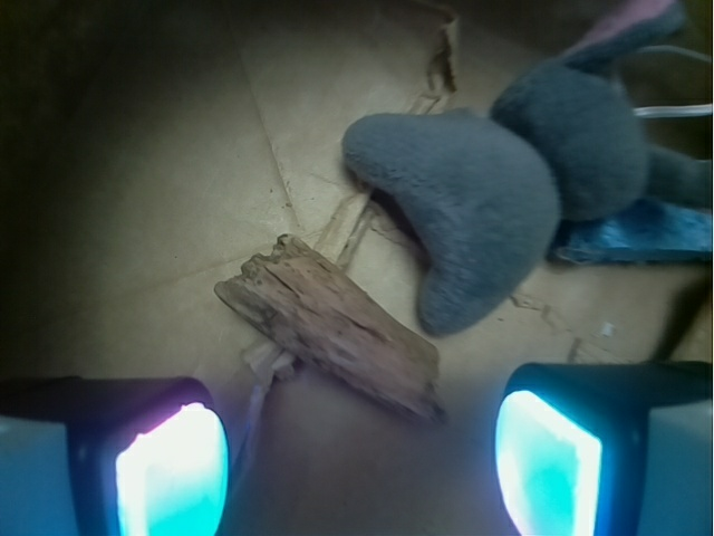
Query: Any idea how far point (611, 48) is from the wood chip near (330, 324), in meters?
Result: 0.080 m
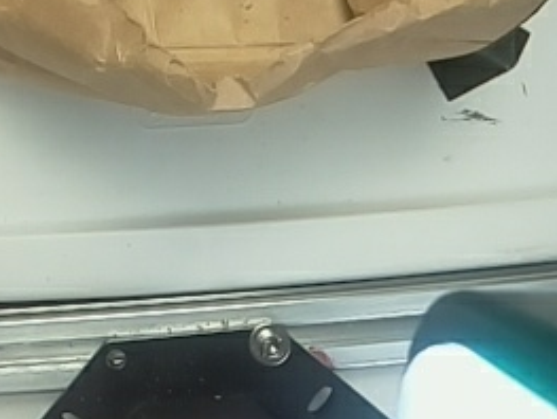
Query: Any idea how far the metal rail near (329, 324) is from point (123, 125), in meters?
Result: 0.112 m
